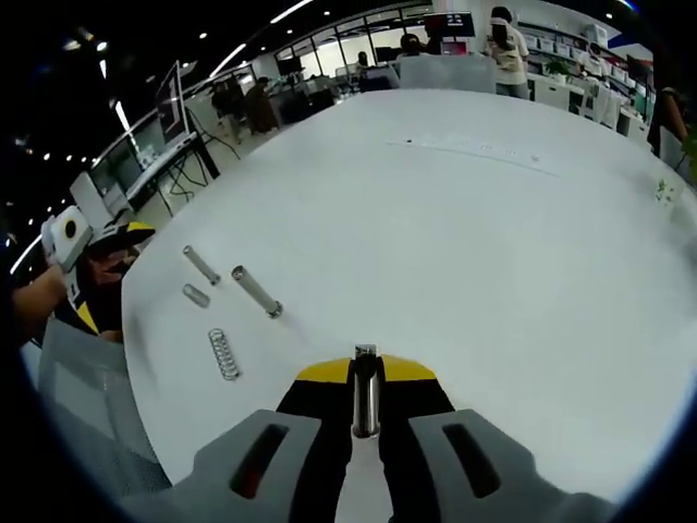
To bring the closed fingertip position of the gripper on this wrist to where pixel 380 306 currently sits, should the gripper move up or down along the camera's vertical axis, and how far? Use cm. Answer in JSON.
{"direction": "up", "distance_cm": 2.4}

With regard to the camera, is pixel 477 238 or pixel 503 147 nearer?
pixel 477 238

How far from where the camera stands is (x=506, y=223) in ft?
0.633

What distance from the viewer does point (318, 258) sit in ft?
0.730

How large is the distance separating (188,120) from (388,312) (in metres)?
0.733

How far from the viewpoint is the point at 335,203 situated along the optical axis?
28.1 centimetres

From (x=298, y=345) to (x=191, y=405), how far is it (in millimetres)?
133

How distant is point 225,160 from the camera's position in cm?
317.5

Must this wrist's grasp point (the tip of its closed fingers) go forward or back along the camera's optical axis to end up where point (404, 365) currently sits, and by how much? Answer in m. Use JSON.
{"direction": "back", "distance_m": 0.032}

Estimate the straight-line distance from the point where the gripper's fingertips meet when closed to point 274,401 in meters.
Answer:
0.078

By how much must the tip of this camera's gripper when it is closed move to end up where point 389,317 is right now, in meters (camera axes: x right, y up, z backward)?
(0.019, 0.018, -0.038)

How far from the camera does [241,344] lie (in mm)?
175

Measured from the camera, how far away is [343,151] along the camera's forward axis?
1.294 feet

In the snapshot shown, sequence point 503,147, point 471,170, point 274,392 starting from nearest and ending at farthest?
point 274,392, point 471,170, point 503,147

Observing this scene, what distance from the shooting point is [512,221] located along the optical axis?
0.633ft

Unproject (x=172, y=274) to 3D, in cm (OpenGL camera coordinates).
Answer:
(-30.0, -2.7, -28.5)

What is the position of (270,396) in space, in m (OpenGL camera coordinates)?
(-0.064, -0.103, -0.140)

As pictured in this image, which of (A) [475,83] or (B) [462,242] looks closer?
(B) [462,242]

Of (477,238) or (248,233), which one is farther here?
(248,233)

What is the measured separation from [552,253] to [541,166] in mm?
191

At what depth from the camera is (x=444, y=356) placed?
0.438 feet

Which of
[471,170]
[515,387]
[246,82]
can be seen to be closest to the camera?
[515,387]

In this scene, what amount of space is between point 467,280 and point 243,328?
0.198 metres

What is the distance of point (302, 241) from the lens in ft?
0.809

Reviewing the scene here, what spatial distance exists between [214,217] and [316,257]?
0.276m

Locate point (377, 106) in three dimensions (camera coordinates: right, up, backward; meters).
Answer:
(0.063, 0.484, -0.624)

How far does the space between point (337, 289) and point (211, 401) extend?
0.510 ft
